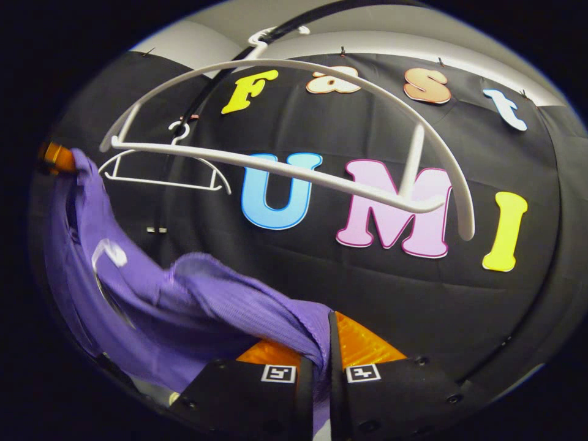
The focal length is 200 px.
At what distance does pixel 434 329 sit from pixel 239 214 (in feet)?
2.816

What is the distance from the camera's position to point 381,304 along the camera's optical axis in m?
0.513

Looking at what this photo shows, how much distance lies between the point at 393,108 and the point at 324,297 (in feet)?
2.534

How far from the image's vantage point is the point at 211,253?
2.669 feet

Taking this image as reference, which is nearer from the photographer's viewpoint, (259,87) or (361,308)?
(361,308)

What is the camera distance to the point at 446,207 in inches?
16.61

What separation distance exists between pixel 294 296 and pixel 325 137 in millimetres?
637

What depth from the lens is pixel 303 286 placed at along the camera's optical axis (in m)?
0.635

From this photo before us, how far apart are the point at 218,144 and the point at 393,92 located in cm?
77.9

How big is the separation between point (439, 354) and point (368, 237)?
596 mm

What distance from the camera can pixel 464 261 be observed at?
1.275 feet

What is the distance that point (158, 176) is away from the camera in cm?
75.8

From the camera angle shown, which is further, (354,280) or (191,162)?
(191,162)

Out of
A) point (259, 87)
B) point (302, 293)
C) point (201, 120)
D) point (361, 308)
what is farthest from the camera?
point (201, 120)

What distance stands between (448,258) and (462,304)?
0.198 meters

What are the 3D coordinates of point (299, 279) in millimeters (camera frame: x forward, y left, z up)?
(642, -14, -230)

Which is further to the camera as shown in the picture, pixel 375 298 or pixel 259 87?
pixel 259 87

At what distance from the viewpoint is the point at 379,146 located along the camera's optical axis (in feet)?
1.707

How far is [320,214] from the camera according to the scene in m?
0.612

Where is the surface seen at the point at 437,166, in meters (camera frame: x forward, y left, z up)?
(0.434, -0.410, 0.186)

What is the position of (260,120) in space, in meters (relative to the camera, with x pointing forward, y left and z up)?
(0.712, 0.153, 0.473)

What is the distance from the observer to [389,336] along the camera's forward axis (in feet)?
1.598

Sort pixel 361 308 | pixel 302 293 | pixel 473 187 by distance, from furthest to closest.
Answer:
pixel 302 293 → pixel 361 308 → pixel 473 187
